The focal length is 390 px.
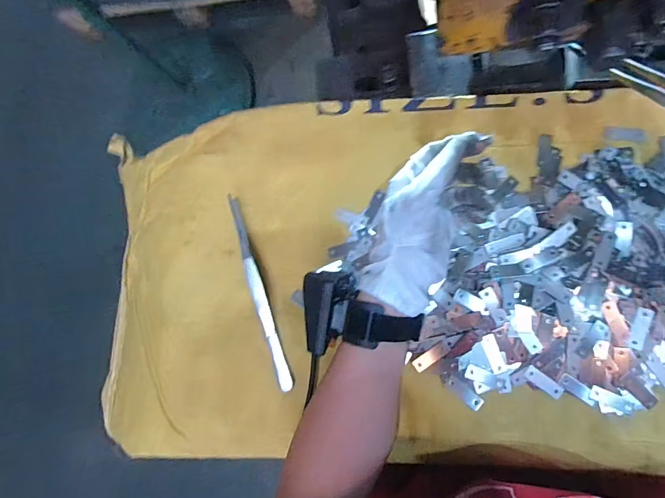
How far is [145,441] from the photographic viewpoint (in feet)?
1.331

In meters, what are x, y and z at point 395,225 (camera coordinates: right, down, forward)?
(0.049, -0.018, 0.294)

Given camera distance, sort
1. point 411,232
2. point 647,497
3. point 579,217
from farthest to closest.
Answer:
point 647,497 > point 579,217 > point 411,232

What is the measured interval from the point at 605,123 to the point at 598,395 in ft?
0.824

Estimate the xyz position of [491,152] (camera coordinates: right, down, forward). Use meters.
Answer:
(0.155, -0.094, 0.362)

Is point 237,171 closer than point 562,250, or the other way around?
point 562,250

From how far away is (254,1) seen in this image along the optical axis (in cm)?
105.3

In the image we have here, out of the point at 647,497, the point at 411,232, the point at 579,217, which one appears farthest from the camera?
the point at 647,497

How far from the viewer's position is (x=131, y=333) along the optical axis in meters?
0.417

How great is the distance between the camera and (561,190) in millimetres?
340

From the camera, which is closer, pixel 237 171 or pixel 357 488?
pixel 357 488

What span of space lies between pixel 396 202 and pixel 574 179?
17.7 cm

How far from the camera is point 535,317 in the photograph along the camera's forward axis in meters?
0.326

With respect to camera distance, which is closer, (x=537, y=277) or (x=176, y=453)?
(x=537, y=277)

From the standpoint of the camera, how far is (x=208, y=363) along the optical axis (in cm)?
38.5

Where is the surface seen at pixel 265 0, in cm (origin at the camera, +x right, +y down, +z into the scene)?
(-17.2, -66.2, 105.8)

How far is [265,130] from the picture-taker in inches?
15.83

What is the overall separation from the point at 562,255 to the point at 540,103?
0.147 metres

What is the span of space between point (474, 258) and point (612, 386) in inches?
6.37

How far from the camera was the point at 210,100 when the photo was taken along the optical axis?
3.891ft

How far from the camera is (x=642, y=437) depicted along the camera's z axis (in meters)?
0.302

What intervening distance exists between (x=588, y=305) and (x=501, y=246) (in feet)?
0.294

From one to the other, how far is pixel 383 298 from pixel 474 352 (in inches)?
4.46
